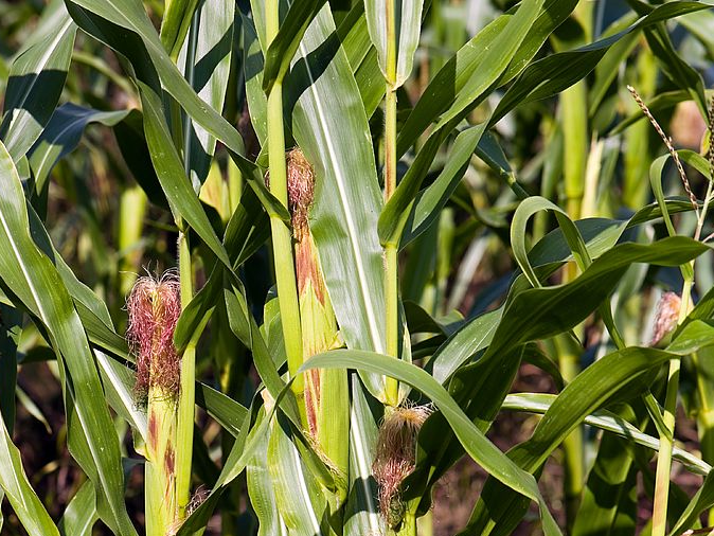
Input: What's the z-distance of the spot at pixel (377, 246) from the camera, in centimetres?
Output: 191 centimeters
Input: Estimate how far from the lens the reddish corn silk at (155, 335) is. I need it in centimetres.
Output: 194 centimeters
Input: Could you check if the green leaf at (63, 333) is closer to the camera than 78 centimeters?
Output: No
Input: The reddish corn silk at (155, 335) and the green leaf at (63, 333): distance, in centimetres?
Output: 12 centimeters
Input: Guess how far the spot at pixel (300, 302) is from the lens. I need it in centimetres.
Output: 192 centimeters
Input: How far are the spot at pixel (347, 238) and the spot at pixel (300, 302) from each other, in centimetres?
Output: 11 centimeters
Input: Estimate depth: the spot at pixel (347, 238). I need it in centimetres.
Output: 190 centimeters
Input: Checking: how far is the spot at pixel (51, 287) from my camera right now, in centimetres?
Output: 190 centimeters
